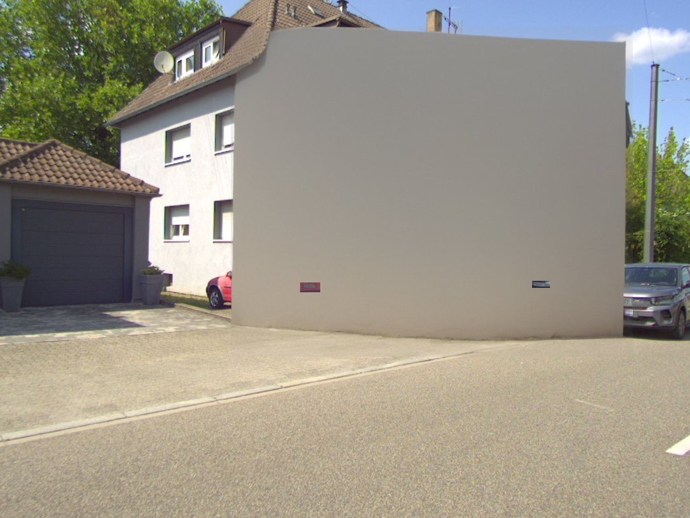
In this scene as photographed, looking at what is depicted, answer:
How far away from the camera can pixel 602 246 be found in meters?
32.9

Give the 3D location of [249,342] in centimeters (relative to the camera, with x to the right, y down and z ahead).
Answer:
(-166, 138, 922)

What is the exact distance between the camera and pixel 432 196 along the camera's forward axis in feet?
70.2

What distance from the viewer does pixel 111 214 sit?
13.3 m

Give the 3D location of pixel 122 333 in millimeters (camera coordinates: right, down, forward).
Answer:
(-3980, 1280, 9316)

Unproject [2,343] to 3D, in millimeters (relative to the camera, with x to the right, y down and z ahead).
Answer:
(-5192, 1243, 7710)

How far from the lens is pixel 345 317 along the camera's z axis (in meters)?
13.2

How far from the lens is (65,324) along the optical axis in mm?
9836

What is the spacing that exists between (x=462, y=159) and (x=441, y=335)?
13.8 meters

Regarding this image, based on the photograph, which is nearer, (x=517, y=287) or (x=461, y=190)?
(x=461, y=190)

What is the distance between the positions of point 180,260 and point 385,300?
295 inches

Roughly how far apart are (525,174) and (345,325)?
1828cm

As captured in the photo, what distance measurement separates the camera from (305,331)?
10670 millimetres

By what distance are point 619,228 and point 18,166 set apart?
30418 millimetres

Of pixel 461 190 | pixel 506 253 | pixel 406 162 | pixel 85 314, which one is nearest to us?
pixel 85 314

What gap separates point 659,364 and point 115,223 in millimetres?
11824

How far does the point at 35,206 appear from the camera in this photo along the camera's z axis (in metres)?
11.9

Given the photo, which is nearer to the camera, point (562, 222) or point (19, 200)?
point (19, 200)

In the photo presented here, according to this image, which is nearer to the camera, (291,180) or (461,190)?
(291,180)

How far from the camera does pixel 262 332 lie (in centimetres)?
1029

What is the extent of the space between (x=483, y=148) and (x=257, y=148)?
1184 cm

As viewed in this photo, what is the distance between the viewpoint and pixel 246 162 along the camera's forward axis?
16.2 m

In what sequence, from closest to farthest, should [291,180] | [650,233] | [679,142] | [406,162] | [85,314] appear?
[85,314] < [291,180] < [406,162] < [650,233] < [679,142]
